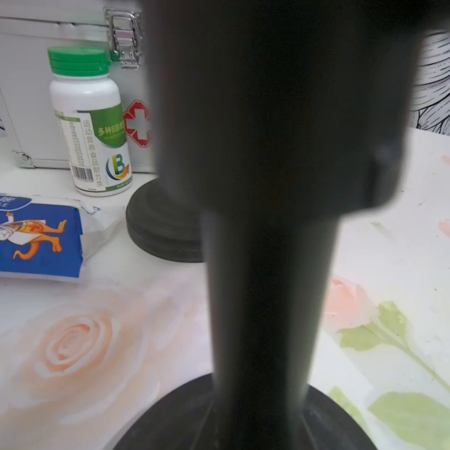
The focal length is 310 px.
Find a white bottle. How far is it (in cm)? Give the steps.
Position in the image: (90, 119)
Endpoints: (58, 125), (122, 114)
Size in pixels = sqrt((122 - 58)^2 + (125 - 114)^2) = 65 px
True size: about 5.0 cm
Depth = focal length * true size / size in pixels = 310 * 5.0 / 65 = 23.8 cm
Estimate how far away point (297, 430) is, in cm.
7.3
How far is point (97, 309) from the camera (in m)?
0.183
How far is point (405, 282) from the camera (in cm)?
22.2
